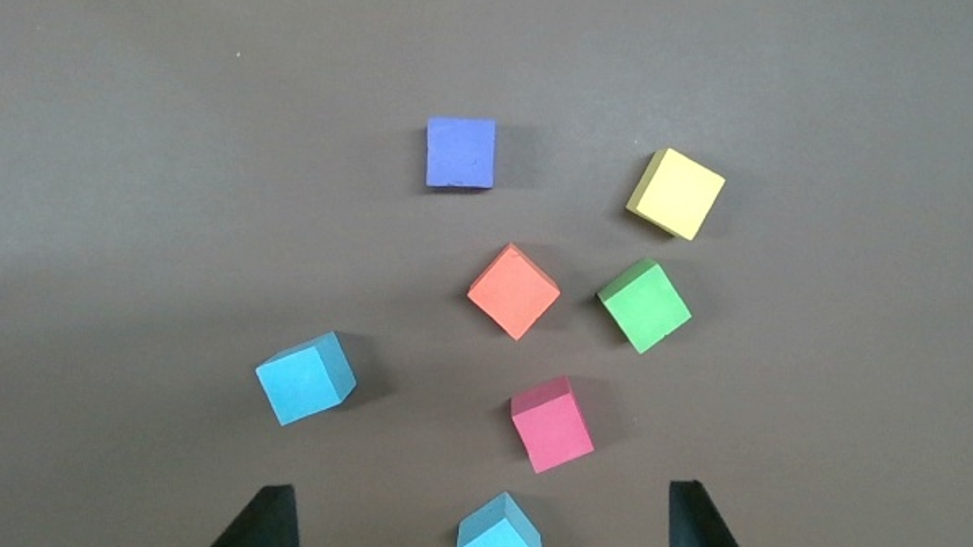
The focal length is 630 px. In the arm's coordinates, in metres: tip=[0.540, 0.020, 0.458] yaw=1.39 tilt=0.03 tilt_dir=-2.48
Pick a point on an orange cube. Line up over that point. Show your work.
Orange cube: at (513, 291)
Going straight down, the gripper lands at: (519, 284)
Gap right in the image ≈ -0.006 m
Gap up in the image ≈ -0.006 m
Image right, in the arm's axes = (cos(yaw), sin(yaw)) = (cos(1.39), sin(1.39)) = (0.180, 0.984)
Image up, in the arm's axes = (-sin(yaw), cos(yaw)) = (-0.984, 0.180)
Move = gap right × image right + gap up × image up = -0.006 × (0.180, 0.984) + (-0.006) × (-0.984, 0.180) = (0.005, -0.007) m
Target = tip + move = (0.540, 0.020) + (0.005, -0.007) = (0.545, 0.013) m
Length of the move = √(0.005² + (-0.007)²) = 0.009 m
Lined up before the move (within 0.02 m)? 0.009 < 0.02, so yes
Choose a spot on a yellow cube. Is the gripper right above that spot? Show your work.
Yellow cube: at (676, 191)
Going straight down, the gripper lands at: (519, 284)
Gap right in the image ≈ 0.139 m
Gap up in the image ≈ 0.080 m
Image right, in the arm's axes = (cos(yaw), sin(yaw)) = (cos(1.39), sin(1.39)) = (0.180, 0.984)
Image up, in the arm's axes = (-sin(yaw), cos(yaw)) = (-0.984, 0.180)
Move = gap right × image right + gap up × image up = 0.139 × (0.180, 0.984) + 0.080 × (-0.984, 0.180) = (-0.054, 0.151) m
Target = tip + move = (0.540, 0.020) + (-0.054, 0.151) = (0.486, 0.171) m
Length of the move = √((-0.054)² + 0.151²) = 0.160 m
Lined up (within 0.02 m)? 0.160 ≥ 0.02, so no
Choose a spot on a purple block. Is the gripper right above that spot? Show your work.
Purple block: at (459, 142)
Going straight down, the gripper lands at: (519, 284)
Gap right in the image ≈ -0.050 m
Gap up in the image ≈ 0.126 m
Image right, in the arm's axes = (cos(yaw), sin(yaw)) = (cos(1.39), sin(1.39)) = (0.180, 0.984)
Image up, in the arm's axes = (-sin(yaw), cos(yaw)) = (-0.984, 0.180)
Move = gap right × image right + gap up × image up = -0.050 × (0.180, 0.984) + 0.126 × (-0.984, 0.180) = (-0.133, -0.027) m
Target = tip + move = (0.540, 0.020) + (-0.133, -0.027) = (0.407, -0.007) m
Length of the move = √((-0.133)² + (-0.027)²) = 0.136 m
Lined up (within 0.02 m)? 0.136 ≥ 0.02, so no
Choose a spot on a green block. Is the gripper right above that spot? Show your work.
Green block: at (644, 302)
Going straight down, the gripper lands at: (519, 284)
Gap right in the image ≈ 0.110 m
Gap up in the image ≈ -0.018 m
Image right, in the arm's axes = (cos(yaw), sin(yaw)) = (cos(1.39), sin(1.39)) = (0.180, 0.984)
Image up, in the arm's axes = (-sin(yaw), cos(yaw)) = (-0.984, 0.180)
Move = gap right × image right + gap up × image up = 0.110 × (0.180, 0.984) + (-0.018) × (-0.984, 0.180) = (0.038, 0.105) m
Target = tip + move = (0.540, 0.020) + (0.038, 0.105) = (0.578, 0.125) m
Length of the move = √(0.038² + 0.105²) = 0.112 m
Lined up (within 0.02 m)? 0.112 ≥ 0.02, so no
